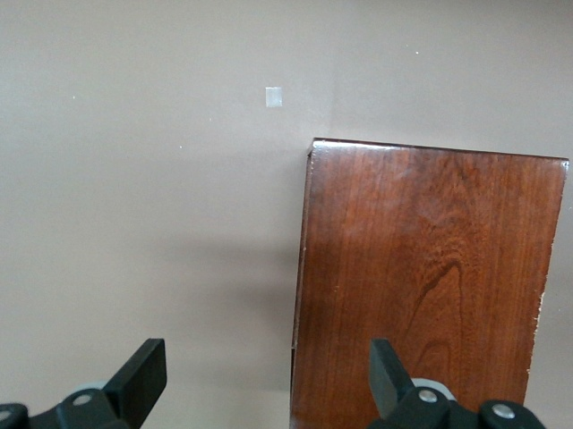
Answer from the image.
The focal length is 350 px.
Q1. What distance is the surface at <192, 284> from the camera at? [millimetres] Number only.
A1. 581

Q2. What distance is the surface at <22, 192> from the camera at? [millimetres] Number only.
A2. 562

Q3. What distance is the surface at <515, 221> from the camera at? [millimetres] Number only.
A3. 352

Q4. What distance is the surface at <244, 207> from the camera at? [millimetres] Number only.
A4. 563

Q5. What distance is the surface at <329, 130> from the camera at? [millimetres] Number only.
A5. 545

